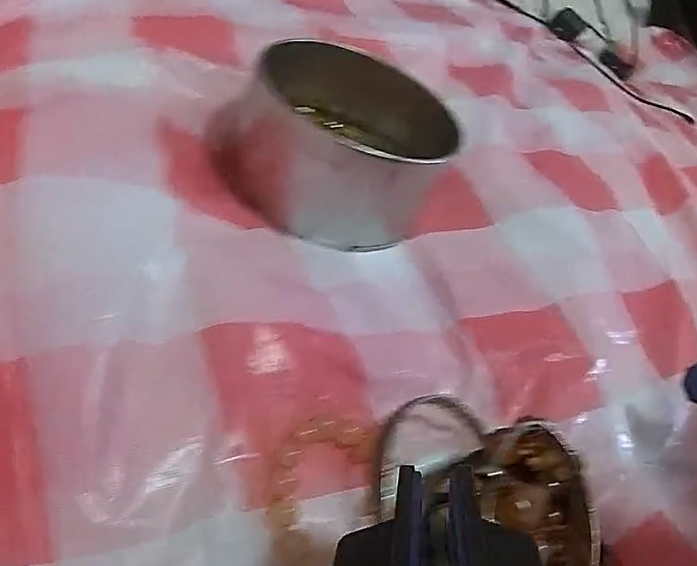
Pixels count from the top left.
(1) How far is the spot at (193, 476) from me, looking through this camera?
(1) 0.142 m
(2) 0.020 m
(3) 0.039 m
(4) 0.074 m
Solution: (1)
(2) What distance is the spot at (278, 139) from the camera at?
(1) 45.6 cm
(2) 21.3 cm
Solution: (2)
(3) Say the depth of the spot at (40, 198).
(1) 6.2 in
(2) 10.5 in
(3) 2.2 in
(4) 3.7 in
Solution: (1)
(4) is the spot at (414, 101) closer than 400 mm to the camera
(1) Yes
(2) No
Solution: (1)
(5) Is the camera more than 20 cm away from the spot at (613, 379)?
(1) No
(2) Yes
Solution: (2)
